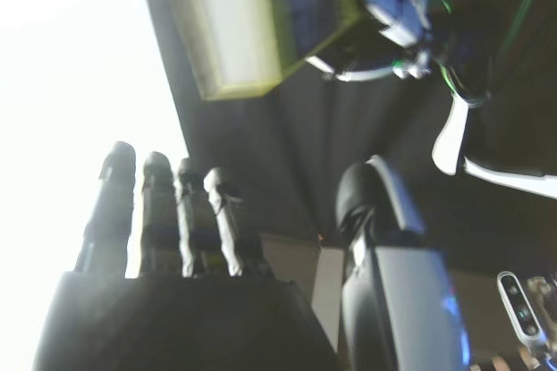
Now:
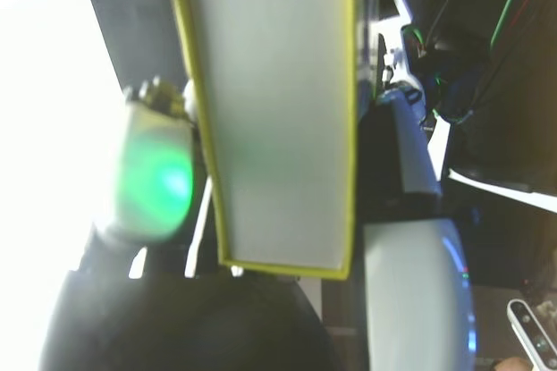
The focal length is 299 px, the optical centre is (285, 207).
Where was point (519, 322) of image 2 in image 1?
[506, 293]
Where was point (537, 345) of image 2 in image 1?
[519, 314]
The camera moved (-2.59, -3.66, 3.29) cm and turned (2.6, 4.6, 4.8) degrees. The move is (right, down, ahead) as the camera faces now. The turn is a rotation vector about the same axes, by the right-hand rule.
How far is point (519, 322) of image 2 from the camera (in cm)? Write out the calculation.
Match in image 1: (506, 293)
Lens distortion: too large to triangulate
Depth ≈ 35.2 cm
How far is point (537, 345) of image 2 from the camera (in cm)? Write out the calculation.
Match in image 1: (519, 314)
Lens distortion: too large to triangulate
Depth ≈ 32.6 cm
